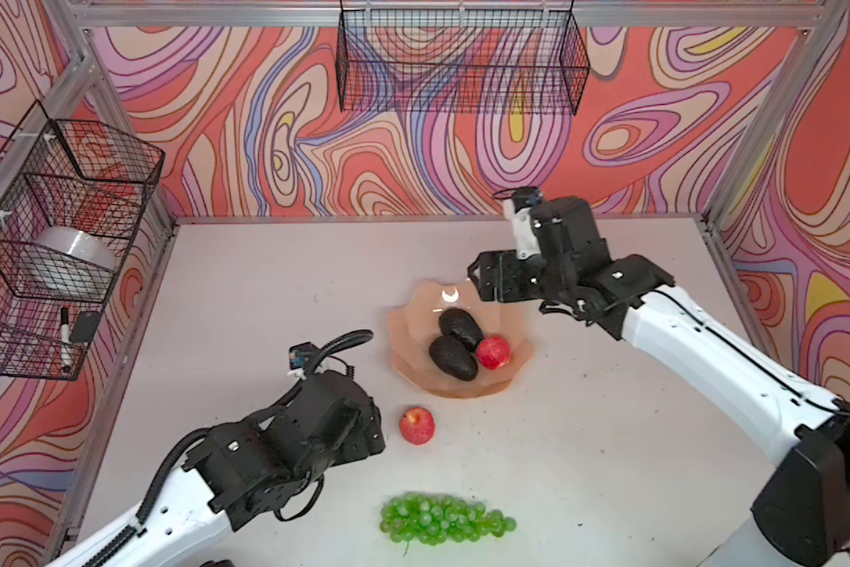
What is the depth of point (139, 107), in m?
1.054
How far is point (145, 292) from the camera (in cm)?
116.5
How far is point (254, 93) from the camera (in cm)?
105.1
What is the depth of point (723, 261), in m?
1.242
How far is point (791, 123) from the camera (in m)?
1.038
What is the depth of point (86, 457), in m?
0.946
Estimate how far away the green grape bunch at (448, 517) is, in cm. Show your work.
Real size ≈ 19.5 cm
Edges: (382, 517), (514, 517)
Size in pixels = 514 − 382 = 132 px
Focal length ≈ 570 px
Distance = focal length × real size ÷ size in pixels = 570 × 19.5 ÷ 132 = 84.2 cm
